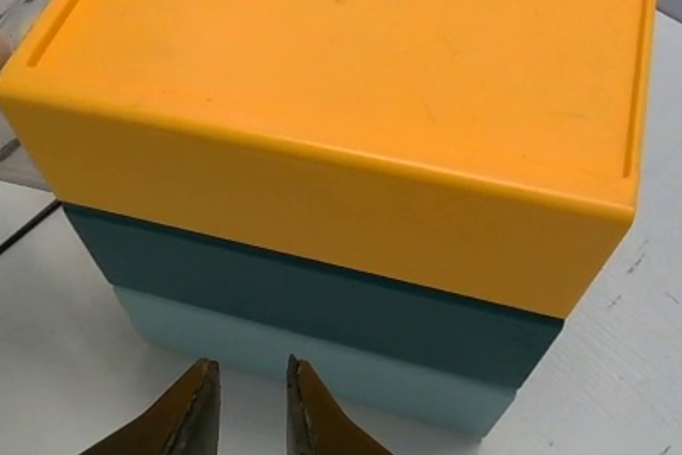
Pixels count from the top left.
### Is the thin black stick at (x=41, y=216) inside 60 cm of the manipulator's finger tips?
yes

